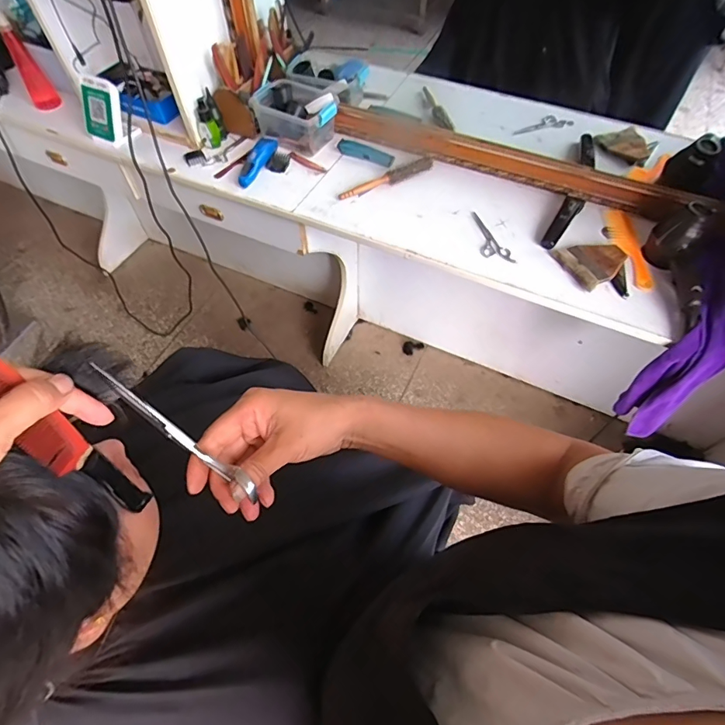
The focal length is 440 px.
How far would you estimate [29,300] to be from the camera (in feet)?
5.820

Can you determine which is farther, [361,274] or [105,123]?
[361,274]

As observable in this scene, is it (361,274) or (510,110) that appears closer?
(510,110)

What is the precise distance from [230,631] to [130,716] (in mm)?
96

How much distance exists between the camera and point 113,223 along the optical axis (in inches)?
69.92

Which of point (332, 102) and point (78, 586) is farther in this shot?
point (332, 102)

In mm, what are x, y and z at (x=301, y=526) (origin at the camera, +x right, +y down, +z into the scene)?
(-75, 201, 540)

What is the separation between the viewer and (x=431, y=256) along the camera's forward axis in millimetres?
929

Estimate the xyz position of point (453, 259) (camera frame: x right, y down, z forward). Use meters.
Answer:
(0.191, -0.215, 0.925)

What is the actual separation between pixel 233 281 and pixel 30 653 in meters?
1.671

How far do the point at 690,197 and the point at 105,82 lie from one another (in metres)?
1.361

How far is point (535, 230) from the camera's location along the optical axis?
97.0cm

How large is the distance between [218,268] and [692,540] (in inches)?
73.45

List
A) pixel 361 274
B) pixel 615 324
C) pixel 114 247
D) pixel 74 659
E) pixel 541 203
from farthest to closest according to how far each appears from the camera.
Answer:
pixel 114 247 > pixel 361 274 > pixel 541 203 > pixel 615 324 > pixel 74 659

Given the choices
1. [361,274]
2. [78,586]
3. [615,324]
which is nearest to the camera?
[78,586]

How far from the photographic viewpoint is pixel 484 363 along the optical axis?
1.663m

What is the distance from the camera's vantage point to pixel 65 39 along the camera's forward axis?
40.17 inches

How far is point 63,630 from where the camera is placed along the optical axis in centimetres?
26.1

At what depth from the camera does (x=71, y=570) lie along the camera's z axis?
0.864ft

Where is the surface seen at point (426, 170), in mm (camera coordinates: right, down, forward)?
(153, -459, 1055)

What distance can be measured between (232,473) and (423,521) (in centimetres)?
39.0

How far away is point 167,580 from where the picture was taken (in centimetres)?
40.7

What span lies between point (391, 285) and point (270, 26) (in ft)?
2.600
